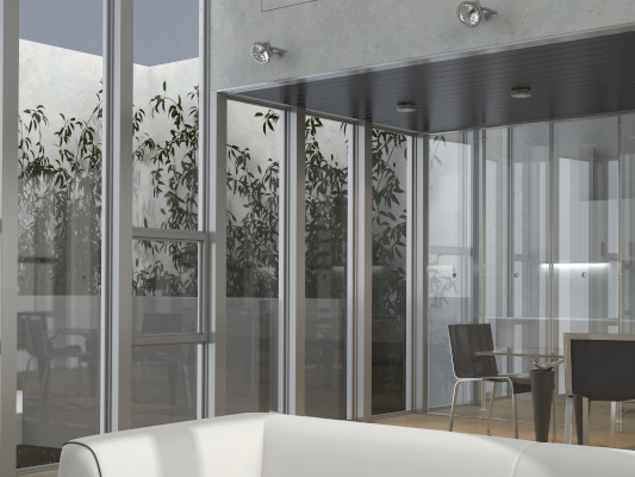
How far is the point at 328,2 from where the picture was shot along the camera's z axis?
7408 millimetres

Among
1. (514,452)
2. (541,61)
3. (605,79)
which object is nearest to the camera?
(514,452)

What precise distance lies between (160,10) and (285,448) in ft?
15.9

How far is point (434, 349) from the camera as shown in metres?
10.0

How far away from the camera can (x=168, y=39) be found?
7901 millimetres

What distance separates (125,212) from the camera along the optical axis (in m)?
7.40

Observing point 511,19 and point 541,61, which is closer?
point 511,19

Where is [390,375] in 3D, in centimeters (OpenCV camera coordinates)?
(68, 128, 986)

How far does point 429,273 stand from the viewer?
10.1 meters

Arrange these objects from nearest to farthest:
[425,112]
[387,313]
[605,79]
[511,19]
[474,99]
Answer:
[511,19] < [605,79] < [474,99] < [425,112] < [387,313]

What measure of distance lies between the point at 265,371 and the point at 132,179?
1993 mm

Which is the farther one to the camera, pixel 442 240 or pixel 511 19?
pixel 442 240

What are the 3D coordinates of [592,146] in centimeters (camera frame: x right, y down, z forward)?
(237, -79, 903)

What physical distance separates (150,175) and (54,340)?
1.42 m

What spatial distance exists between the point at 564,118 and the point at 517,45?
2.91m

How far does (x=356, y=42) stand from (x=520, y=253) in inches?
122

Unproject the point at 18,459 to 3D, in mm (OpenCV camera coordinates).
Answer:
(-1917, 1420, 6822)

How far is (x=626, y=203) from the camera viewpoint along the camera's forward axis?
8.79 metres

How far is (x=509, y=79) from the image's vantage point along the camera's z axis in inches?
297

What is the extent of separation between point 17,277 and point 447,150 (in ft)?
15.3

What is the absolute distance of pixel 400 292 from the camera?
32.9 ft

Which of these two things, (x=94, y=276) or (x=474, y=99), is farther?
(x=474, y=99)

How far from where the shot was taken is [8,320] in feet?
21.9
